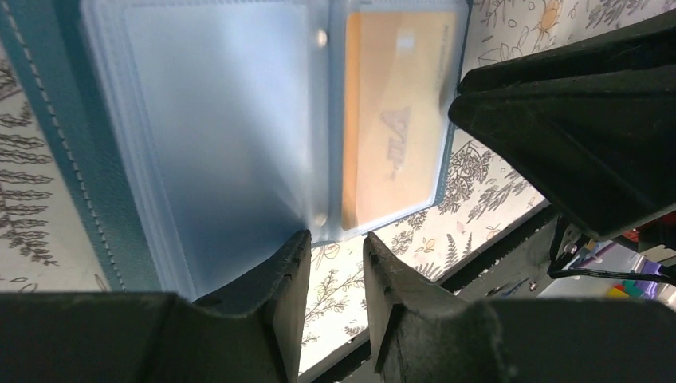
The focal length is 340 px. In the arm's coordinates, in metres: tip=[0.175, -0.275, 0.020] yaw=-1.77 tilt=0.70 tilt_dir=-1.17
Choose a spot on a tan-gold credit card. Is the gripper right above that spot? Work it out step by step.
Tan-gold credit card: pixel (400, 49)
Spot straight below the gripper: (328, 232)
Offset right in the picture ~ 0.032 m
Offset up in the picture ~ 0.074 m
Picture right, in the arm's axes = (cos(yaw), sin(yaw)) = (cos(-1.77), sin(-1.77)) = (-0.198, -0.980)
Picture up, in the arm's axes = (-sin(yaw), cos(yaw)) = (0.980, -0.198)
Move = offset right * picture right + offset up * picture up = 0.032 * (-0.198, -0.980) + 0.074 * (0.980, -0.198) = (0.066, -0.046) m
Target = tip + move = (0.175, -0.275) + (0.066, -0.046) = (0.241, -0.321) m
Length of the move = sqrt(0.066**2 + (-0.046)**2) = 0.080 m
Lined up (within 0.02 m)? 0.080 >= 0.02, so no
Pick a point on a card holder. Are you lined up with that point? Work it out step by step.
Card holder: pixel (277, 99)
Spot straight below the gripper: (328, 232)
Offset right in the picture ~ -0.019 m
Offset up in the picture ~ 0.062 m
Picture right, in the arm's axes = (cos(yaw), sin(yaw)) = (cos(-1.77), sin(-1.77)) = (-0.198, -0.980)
Picture up, in the arm's axes = (-sin(yaw), cos(yaw)) = (0.980, -0.198)
Move = offset right * picture right + offset up * picture up = -0.019 * (-0.198, -0.980) + 0.062 * (0.980, -0.198) = (0.065, 0.006) m
Target = tip + move = (0.175, -0.275) + (0.065, 0.006) = (0.240, -0.269) m
Length of the move = sqrt(0.065**2 + 0.006**2) = 0.065 m
Lined up (within 0.02 m)? 0.065 >= 0.02, so no
